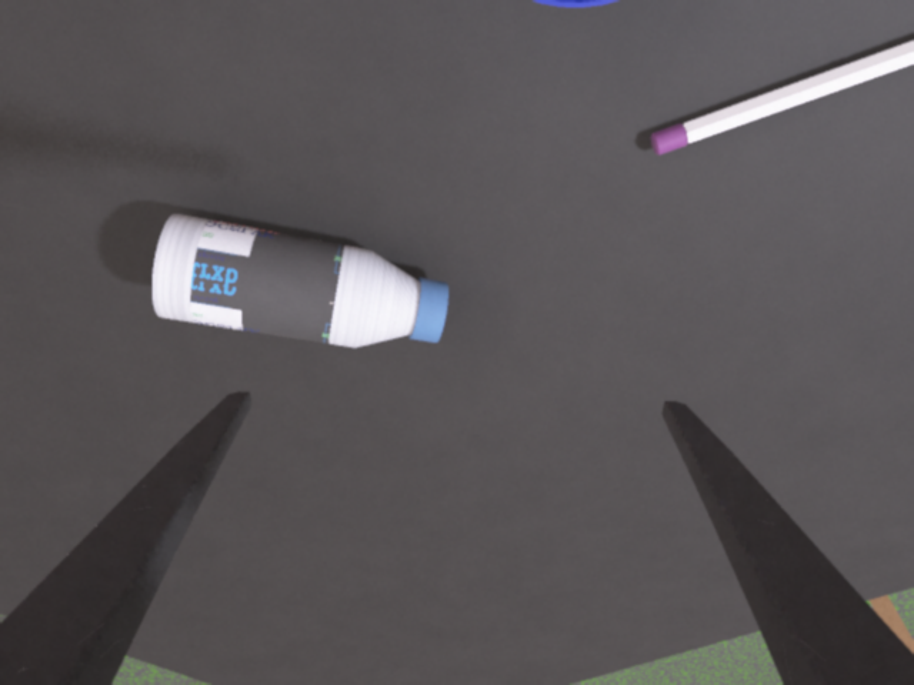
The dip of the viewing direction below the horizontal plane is 48°.
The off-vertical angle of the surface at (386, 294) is 36°.
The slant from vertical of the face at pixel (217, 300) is 80°.
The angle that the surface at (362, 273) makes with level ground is 68°.
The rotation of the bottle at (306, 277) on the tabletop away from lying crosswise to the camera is 14°.
